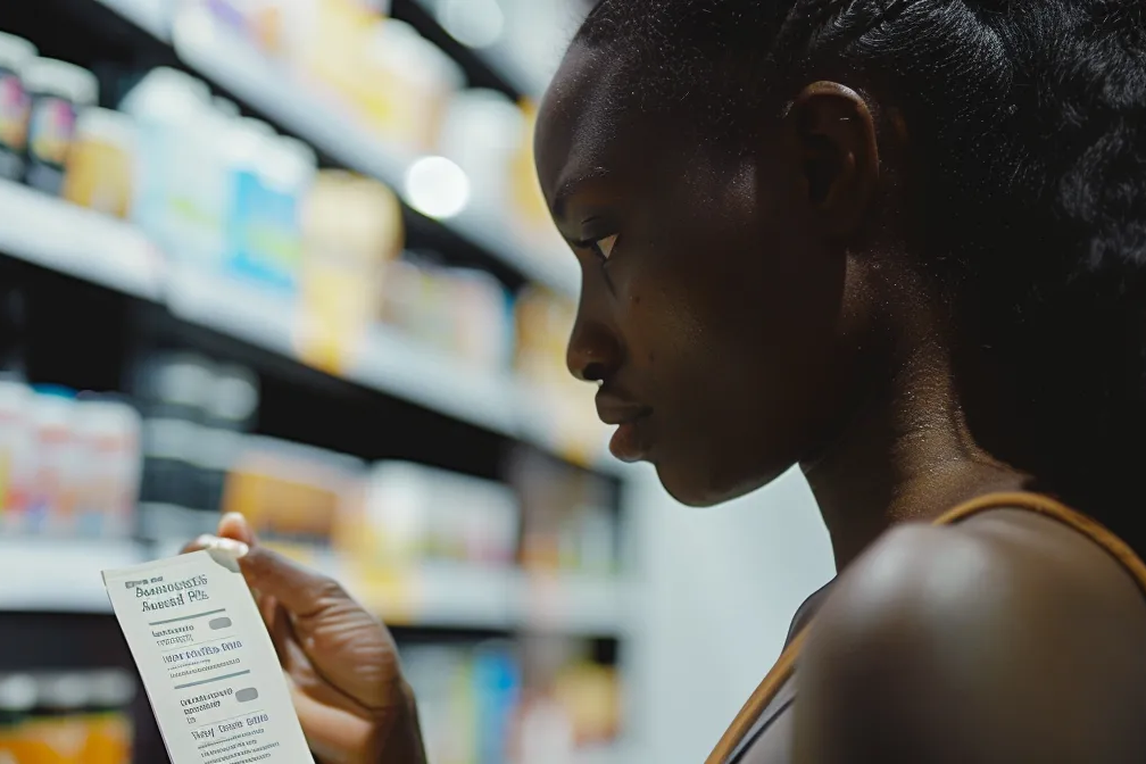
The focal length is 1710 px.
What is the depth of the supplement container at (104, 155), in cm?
188.2
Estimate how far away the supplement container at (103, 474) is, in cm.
187.8
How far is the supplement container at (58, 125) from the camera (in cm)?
179.4
